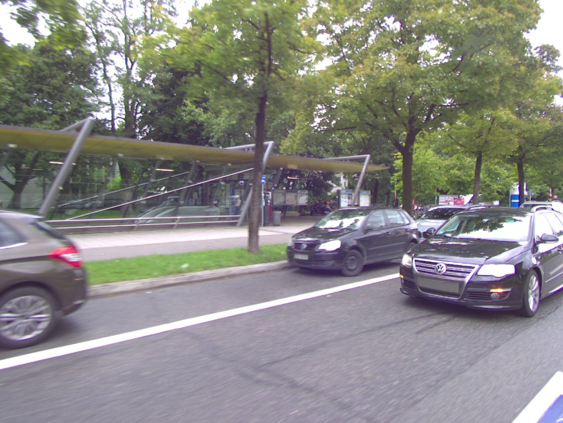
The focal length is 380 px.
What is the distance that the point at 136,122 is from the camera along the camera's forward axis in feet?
133

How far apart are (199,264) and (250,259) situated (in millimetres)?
1360

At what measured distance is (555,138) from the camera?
23.3 m

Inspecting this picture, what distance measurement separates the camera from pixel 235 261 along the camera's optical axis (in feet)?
29.5

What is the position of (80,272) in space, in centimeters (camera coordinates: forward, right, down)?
(738, -394, 114)

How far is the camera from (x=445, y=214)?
13.4 meters

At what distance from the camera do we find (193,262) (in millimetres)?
8664

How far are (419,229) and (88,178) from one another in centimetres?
3012

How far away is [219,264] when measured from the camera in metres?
8.64

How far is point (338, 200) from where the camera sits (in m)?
24.4

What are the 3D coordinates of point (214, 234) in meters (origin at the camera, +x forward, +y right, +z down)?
(14.64, -2.57, 0.85)

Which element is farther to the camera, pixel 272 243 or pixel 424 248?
pixel 272 243

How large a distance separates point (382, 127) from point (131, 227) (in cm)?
1090

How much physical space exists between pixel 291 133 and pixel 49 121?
2274cm

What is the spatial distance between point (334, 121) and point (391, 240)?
519 centimetres

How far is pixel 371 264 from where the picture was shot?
9.71 m

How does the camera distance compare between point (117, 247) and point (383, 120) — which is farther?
point (383, 120)

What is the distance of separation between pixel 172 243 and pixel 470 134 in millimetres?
16576

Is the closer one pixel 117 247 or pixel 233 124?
pixel 117 247

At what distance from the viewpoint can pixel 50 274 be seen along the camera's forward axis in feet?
23.6

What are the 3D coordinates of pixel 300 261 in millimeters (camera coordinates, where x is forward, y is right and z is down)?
(8500, 398, 1052)

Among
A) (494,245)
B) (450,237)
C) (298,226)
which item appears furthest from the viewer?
(298,226)

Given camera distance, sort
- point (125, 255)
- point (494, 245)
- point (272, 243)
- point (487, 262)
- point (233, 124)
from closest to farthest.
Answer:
point (487, 262) < point (494, 245) < point (125, 255) < point (272, 243) < point (233, 124)
